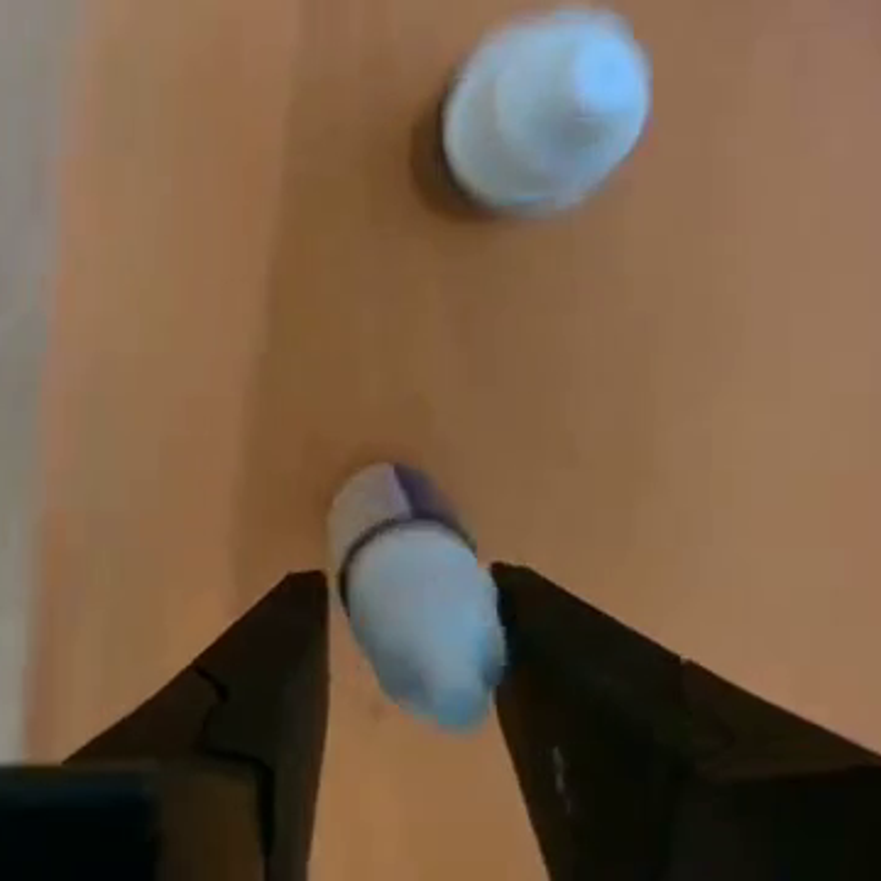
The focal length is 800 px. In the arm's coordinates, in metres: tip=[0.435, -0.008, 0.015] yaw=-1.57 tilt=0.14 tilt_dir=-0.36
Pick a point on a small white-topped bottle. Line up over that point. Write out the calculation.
Small white-topped bottle: at (412, 595)
Where the gripper would land: (400, 587)
Error right in the image ≈ -0.001 m
Error up in the image ≈ 0.007 m
Image right, in the arm's axes = (cos(yaw), sin(yaw)) = (cos(-1.57), sin(-1.57)) = (0.001, -1.000)
Image up, in the arm's axes = (-sin(yaw), cos(yaw)) = (1.000, 0.001)
Move = error right × image right + error up × image up = -0.001 × (0.001, -1.000) + 0.007 × (1.000, 0.001) = (0.007, 0.001) m
New position = tip + move = (0.435, -0.008) + (0.007, 0.001) = (0.442, -0.007) m
Distance to move = √(0.007² + 0.001²) = 0.007 m
Lined up before moving (within 0.02 m)? 0.007 < 0.02, so yes
